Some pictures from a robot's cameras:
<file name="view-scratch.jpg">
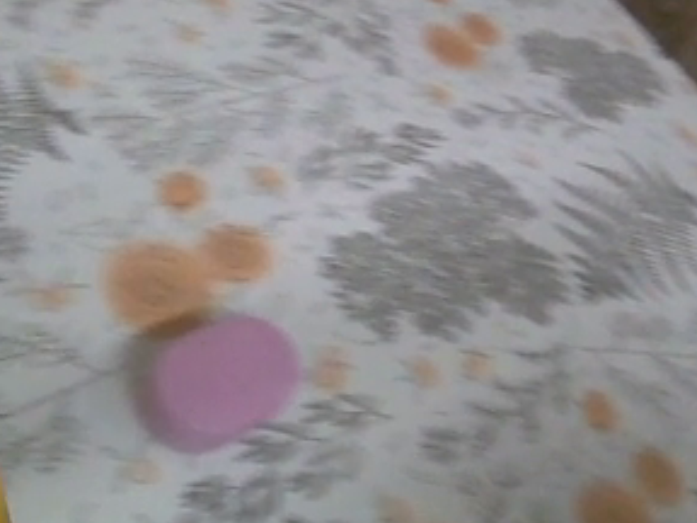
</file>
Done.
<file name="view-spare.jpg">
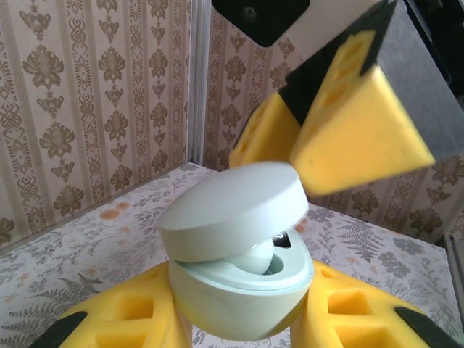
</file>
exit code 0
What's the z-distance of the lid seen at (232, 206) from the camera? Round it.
6 centimetres.
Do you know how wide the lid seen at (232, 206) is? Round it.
4 centimetres.
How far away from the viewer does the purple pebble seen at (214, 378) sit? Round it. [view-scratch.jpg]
34 centimetres.
